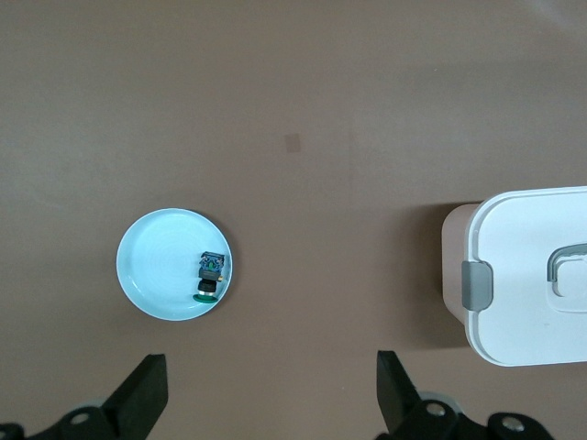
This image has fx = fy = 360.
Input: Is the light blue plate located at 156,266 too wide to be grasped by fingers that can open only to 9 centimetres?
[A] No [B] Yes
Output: [B] Yes
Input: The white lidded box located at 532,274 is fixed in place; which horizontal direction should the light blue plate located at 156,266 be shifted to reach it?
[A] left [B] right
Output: [B] right
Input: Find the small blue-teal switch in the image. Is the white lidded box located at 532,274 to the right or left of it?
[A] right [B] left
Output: [A] right
